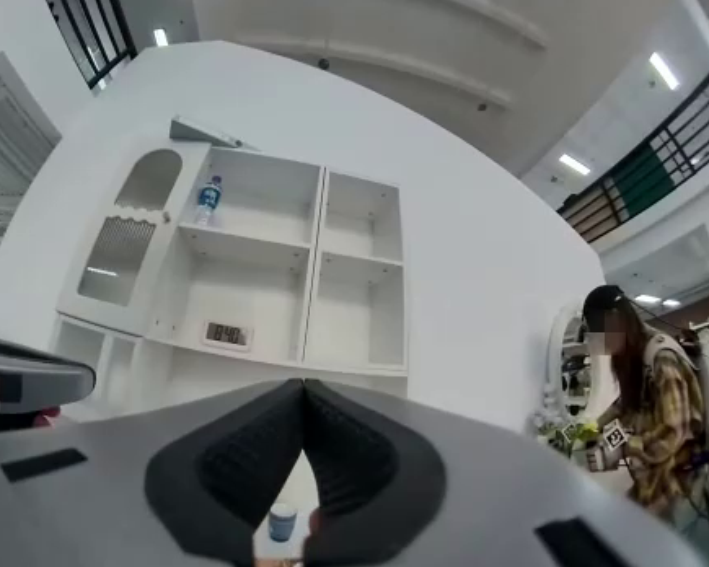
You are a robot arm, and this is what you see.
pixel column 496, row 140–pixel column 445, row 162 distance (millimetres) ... 4252
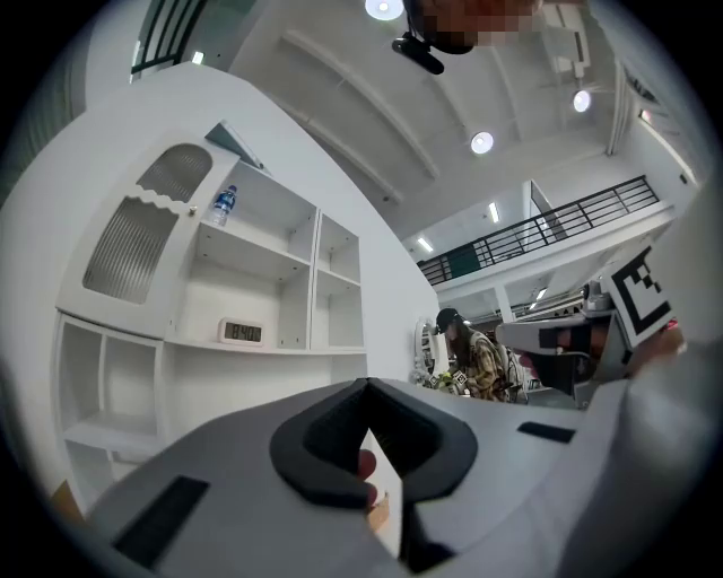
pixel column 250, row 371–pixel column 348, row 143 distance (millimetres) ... 5232
